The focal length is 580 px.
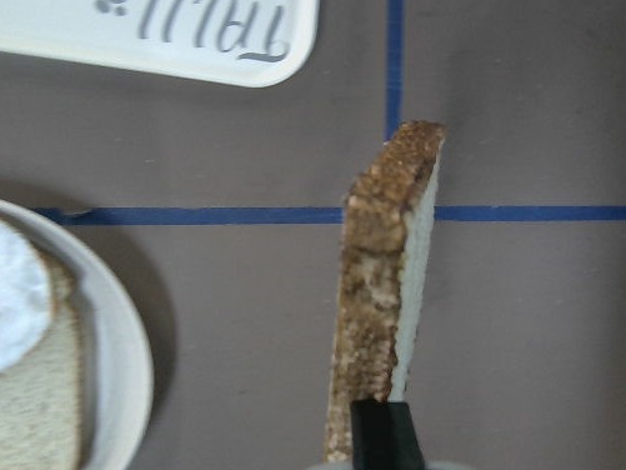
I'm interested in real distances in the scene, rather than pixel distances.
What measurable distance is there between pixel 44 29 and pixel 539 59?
0.28m

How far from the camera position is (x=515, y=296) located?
37.7 cm

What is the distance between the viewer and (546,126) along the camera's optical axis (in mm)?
361

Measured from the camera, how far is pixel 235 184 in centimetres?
33.6

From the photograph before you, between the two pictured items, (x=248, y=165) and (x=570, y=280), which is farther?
(x=570, y=280)

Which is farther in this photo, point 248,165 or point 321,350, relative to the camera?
point 321,350

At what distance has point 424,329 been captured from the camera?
0.37 m

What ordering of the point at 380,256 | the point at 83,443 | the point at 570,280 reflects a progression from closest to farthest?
the point at 380,256 < the point at 83,443 < the point at 570,280

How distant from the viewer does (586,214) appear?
0.38 metres

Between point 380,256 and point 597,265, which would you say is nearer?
point 380,256

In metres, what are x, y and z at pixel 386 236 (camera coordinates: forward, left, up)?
(0.152, -0.019, 0.000)

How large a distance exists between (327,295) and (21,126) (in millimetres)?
194

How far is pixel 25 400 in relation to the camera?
1.047ft

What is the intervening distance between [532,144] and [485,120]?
0.118 feet

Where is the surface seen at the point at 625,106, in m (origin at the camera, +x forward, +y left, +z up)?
(0.368, -0.202, 0.083)

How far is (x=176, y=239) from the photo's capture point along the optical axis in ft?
1.10

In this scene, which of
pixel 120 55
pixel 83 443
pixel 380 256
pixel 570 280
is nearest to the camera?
pixel 380 256

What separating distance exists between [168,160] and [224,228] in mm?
49

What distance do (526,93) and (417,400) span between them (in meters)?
0.21

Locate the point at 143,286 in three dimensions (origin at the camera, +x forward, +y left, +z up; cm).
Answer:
(33.8, 9.7, -3.0)

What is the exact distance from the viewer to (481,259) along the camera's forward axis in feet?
1.21

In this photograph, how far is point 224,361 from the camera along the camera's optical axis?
0.35 meters

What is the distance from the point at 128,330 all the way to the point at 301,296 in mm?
100
